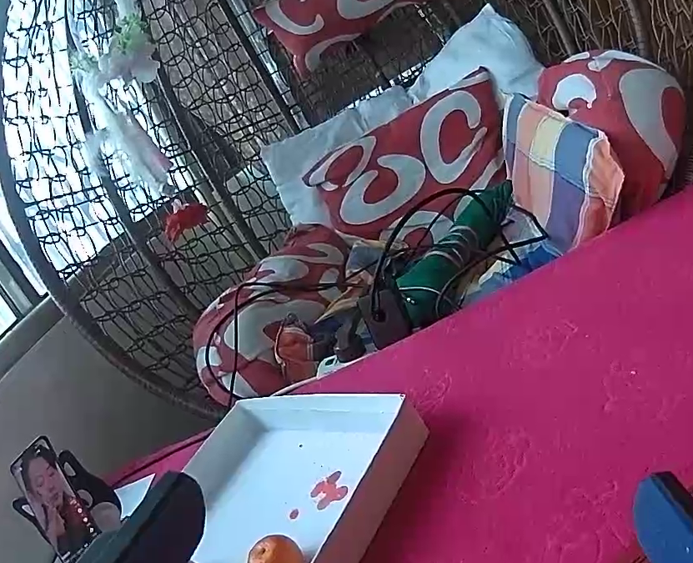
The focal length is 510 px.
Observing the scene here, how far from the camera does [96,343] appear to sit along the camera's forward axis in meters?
0.667

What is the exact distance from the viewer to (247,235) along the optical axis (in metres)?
0.987

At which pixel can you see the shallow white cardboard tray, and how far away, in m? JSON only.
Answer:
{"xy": [338, 400], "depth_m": 0.419}

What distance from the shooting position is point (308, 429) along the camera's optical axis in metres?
0.475

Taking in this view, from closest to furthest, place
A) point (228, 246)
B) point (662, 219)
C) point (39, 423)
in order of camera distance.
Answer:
point (662, 219), point (39, 423), point (228, 246)

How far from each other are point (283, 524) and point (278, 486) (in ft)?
0.171

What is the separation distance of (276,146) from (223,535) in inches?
31.60

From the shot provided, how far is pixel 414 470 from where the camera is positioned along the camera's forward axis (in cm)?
34.8

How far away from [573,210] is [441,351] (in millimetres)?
192

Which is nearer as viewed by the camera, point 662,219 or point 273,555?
point 273,555

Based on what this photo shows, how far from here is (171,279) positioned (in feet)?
2.793

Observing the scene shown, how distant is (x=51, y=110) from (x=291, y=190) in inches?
19.47

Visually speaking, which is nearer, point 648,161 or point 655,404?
point 655,404

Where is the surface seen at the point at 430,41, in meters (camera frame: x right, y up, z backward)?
(0.160, 0.503, -0.978)

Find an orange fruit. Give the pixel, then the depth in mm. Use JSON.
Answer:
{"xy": [274, 555], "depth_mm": 314}

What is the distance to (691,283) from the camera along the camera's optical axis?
0.306 meters

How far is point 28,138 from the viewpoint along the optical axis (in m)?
0.702

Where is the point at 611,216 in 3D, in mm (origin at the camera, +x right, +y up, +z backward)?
(239, 63, -422)

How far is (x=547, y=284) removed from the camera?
1.413ft
